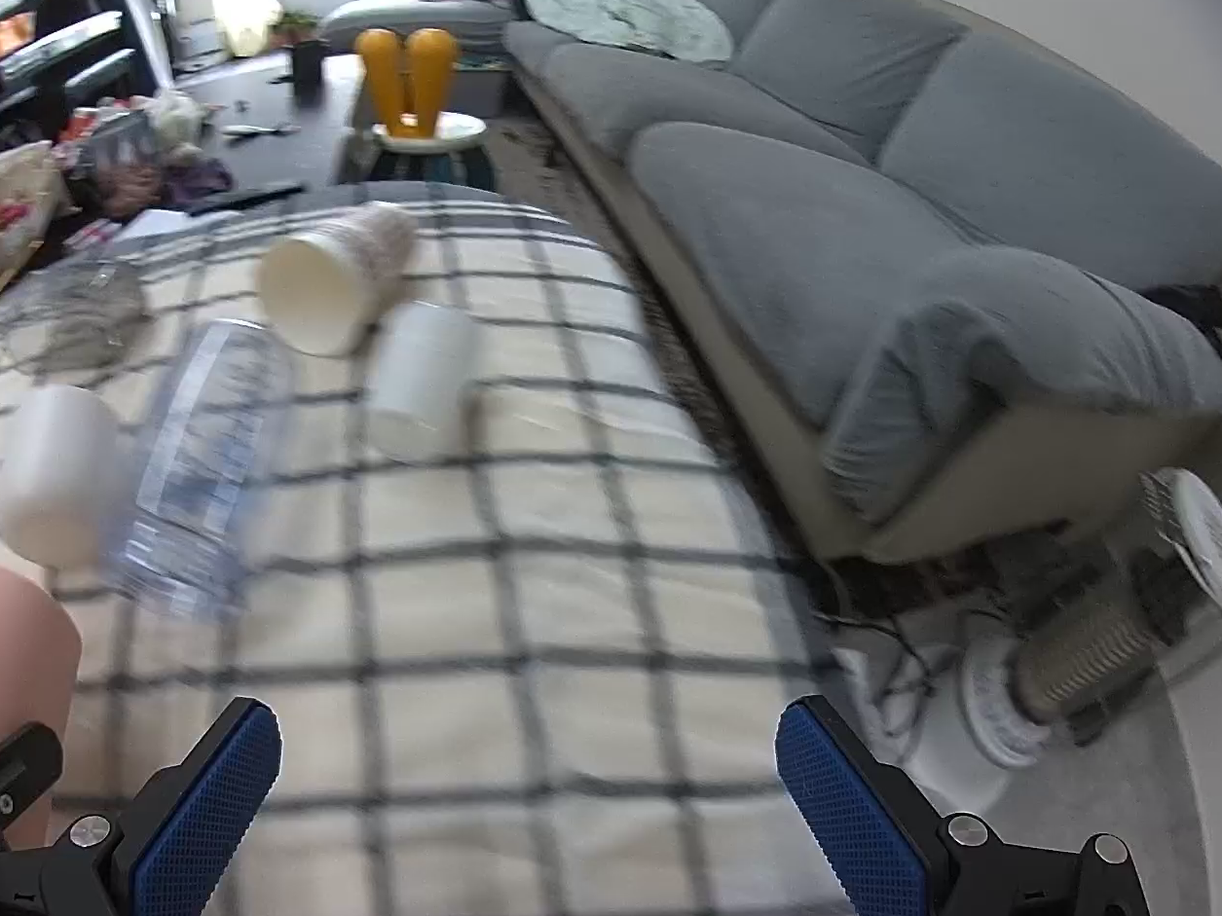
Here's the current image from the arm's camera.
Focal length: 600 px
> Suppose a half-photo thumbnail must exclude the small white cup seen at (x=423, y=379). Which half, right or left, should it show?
Right
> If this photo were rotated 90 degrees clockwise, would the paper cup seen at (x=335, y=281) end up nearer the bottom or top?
Top
